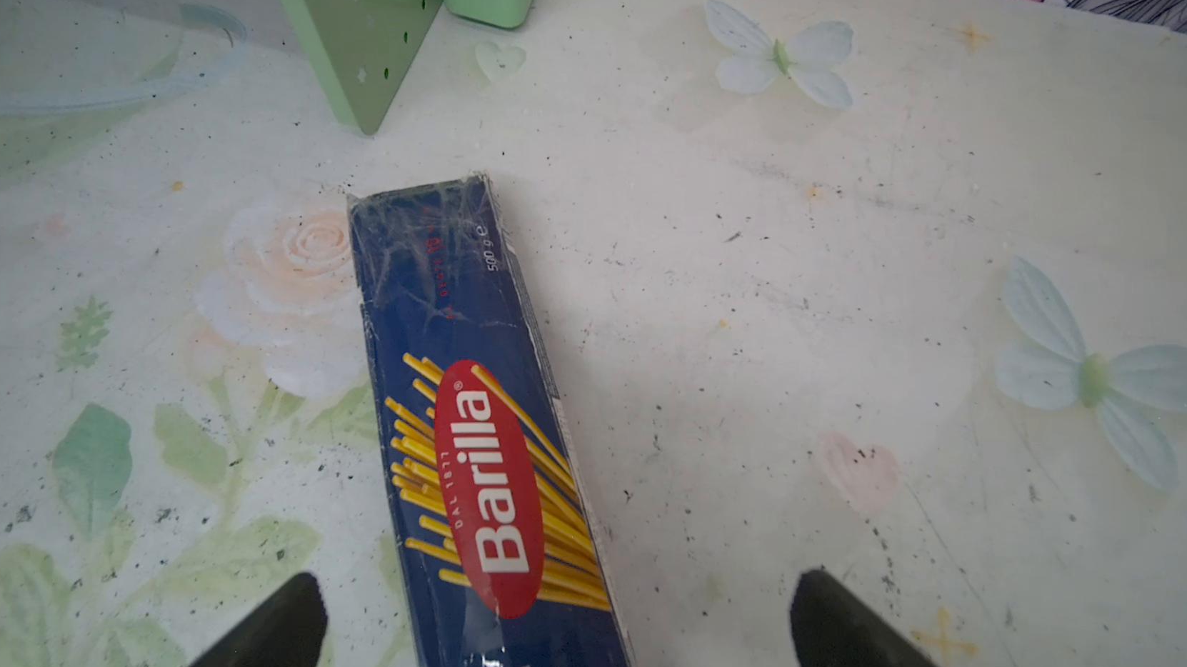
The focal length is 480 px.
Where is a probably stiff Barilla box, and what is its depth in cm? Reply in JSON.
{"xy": [522, 648], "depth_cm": 15.0}
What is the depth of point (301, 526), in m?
0.20
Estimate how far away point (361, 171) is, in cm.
27.0
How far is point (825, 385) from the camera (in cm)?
23.4
